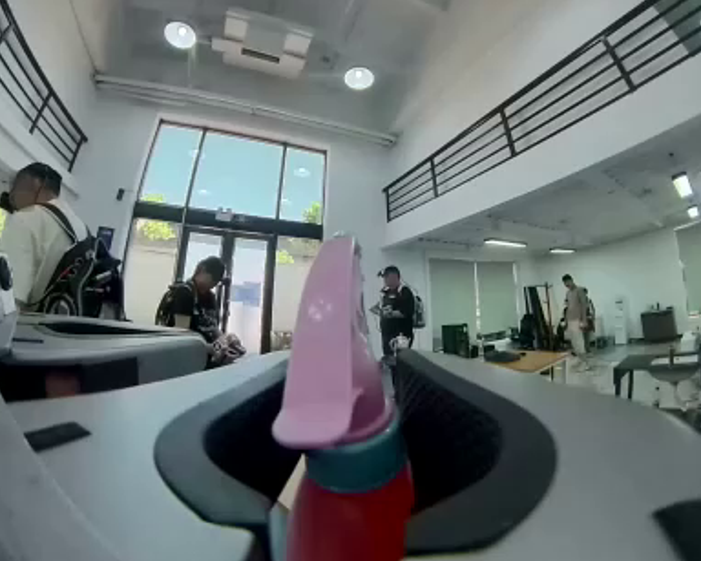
**Question:** What is the distance between the camera and the spot at pixel (592, 234)? Reply in plain English.
**Answer:** Somewhere near 4.35 meters.

**Question:** What's the range from the camera to the spot at pixel (391, 74)? Reply in plain English.
**Answer:** 4.12 meters.

**Question:** The spot at pixel (473, 318) vs the spot at pixel (376, 179), which is nearer the lens? Reply in plain English.
**Answer:** The spot at pixel (376, 179) is in front.

**Question:** the depth at the spot at pixel (519, 220)? Reply in plain English.
**Answer:** 3.78 meters from the camera.

**Question:** Is the spot at pixel (617, 269) less than 2 meters away from where the picture was taken?
**Answer:** No

**Question:** Along the viewing direction, how far away is the spot at pixel (274, 119)? Reply in plain English.
**Answer:** I'd estimate 4.34 meters.

